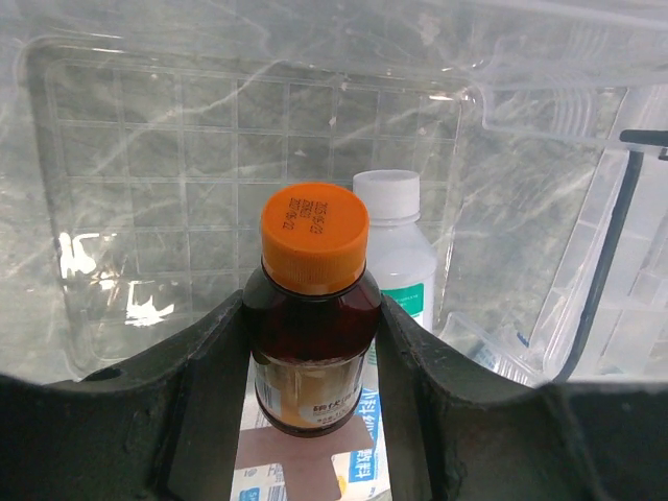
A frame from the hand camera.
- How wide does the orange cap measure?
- about 26mm
